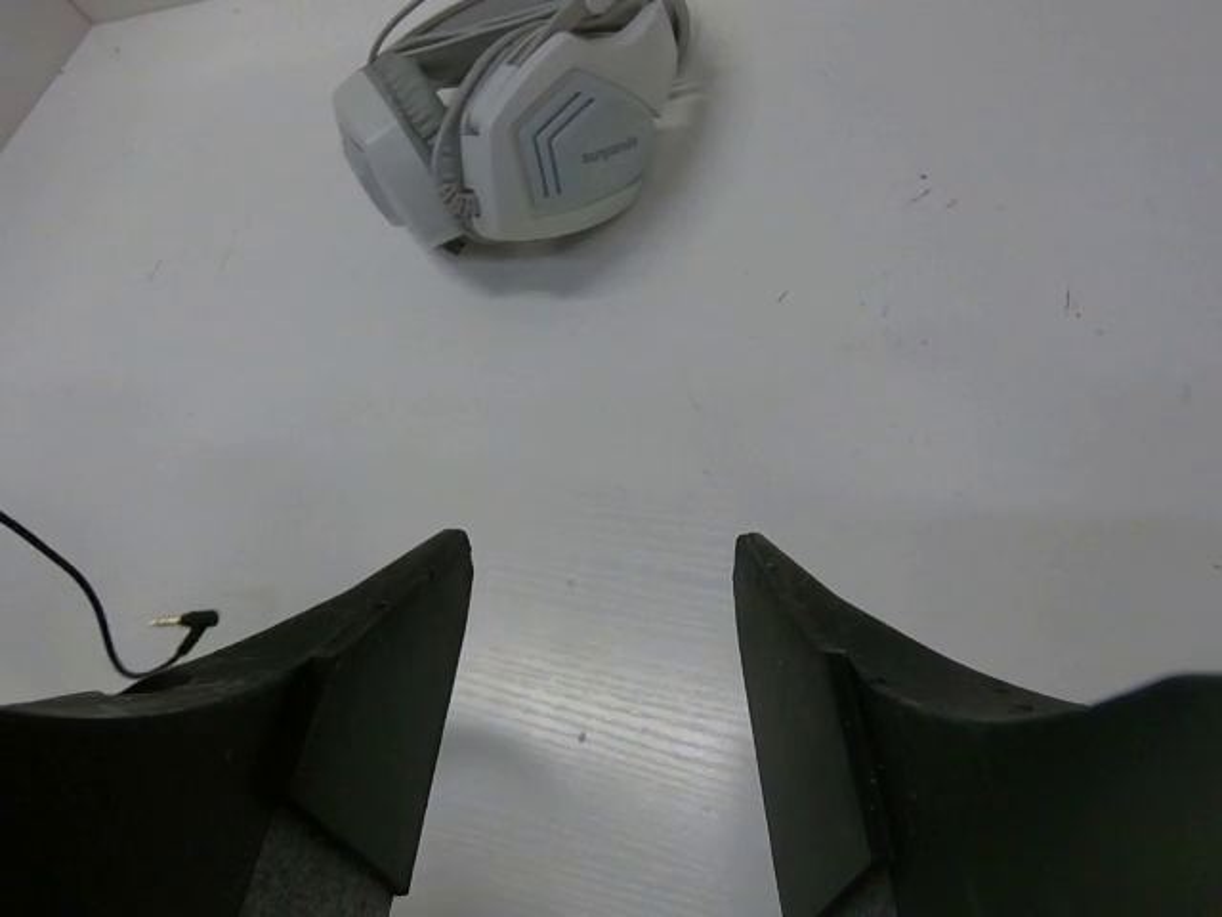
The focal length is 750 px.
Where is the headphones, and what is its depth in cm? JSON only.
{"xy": [537, 148], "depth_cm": 33.2}
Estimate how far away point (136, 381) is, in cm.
46.7
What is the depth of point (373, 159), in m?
0.35
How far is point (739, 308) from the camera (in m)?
0.35
